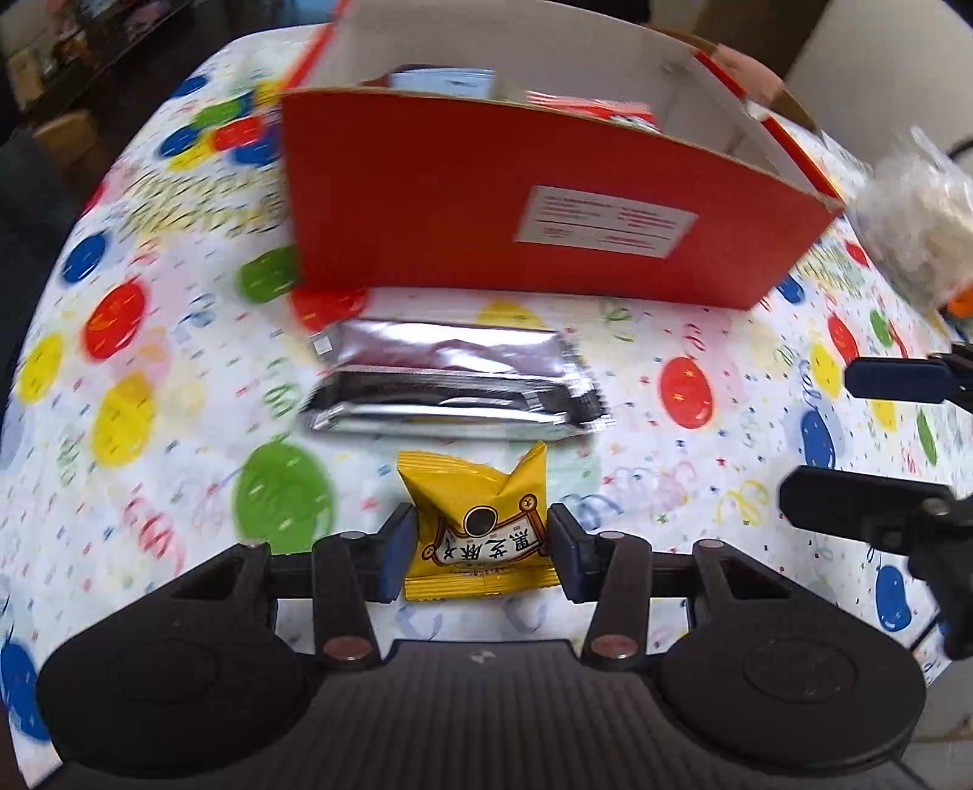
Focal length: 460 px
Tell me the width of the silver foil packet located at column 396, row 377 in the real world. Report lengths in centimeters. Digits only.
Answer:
4.8
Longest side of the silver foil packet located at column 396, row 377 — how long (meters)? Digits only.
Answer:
0.117
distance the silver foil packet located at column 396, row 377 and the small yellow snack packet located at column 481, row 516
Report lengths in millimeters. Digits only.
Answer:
69
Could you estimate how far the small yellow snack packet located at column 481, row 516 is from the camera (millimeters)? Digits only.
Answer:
140
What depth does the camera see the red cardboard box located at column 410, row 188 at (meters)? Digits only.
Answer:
0.161
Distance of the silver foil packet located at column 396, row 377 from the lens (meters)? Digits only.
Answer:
0.179
